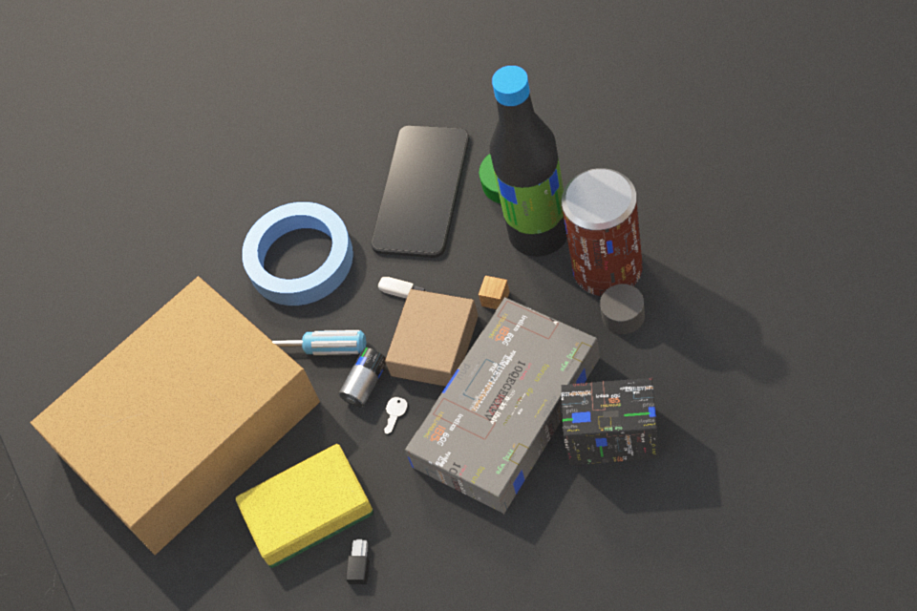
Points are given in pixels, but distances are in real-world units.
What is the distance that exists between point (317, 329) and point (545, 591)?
34.8 centimetres

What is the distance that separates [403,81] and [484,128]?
0.369 ft

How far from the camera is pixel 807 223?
1412mm

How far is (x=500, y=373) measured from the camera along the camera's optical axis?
4.385 feet

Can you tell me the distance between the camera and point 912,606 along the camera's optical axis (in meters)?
1.211

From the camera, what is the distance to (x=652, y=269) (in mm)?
1412

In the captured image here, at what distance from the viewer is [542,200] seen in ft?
4.469

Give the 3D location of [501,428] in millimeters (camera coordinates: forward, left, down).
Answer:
(1308, -38, 108)

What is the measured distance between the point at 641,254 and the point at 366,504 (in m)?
0.346

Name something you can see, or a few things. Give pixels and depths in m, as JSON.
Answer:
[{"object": "box", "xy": [432, 337], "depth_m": 1.375}, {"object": "key", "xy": [394, 412], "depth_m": 1.372}]

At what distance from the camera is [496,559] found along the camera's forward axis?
1286 millimetres

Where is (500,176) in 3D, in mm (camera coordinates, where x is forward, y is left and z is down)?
(1344, -37, -117)

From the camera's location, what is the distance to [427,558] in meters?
1.297

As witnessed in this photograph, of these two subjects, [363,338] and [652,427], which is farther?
[363,338]

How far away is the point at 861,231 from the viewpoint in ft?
4.589

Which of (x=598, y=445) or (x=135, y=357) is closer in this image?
(x=598, y=445)

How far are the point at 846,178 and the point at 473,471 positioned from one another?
1.539 feet

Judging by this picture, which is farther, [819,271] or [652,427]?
[819,271]
